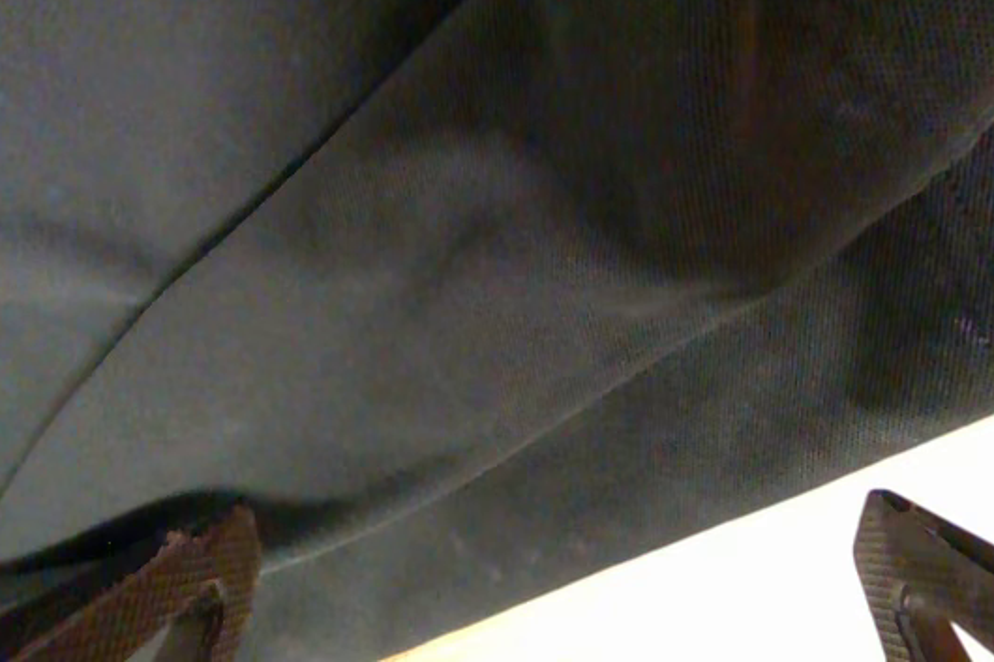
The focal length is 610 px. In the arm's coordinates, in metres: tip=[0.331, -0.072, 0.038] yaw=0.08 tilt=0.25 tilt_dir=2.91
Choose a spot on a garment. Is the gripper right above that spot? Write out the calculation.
Garment: pixel (492, 274)
Where the gripper would land: (603, 401)
Error right in the picture ≈ -0.026 m
Error up in the picture ≈ 0.029 m
Picture right, in the arm's axes = (cos(yaw), sin(yaw)) = (cos(0.08), sin(0.08)) = (0.997, 0.080)
Picture up, in the arm's axes = (-sin(yaw), cos(yaw)) = (-0.080, 0.997)
Move = error right * picture right + error up * picture up = -0.026 * (0.997, 0.080) + 0.029 * (-0.080, 0.997) = (-0.028, 0.027) m
Target = tip + move = (0.331, -0.072) + (-0.028, 0.027) = (0.303, -0.045) m
Length of the move = sqrt((-0.028)^2 + 0.027^2) = 0.039 m
Lined up (within 0.02 m)? 0.039 >= 0.02, so no
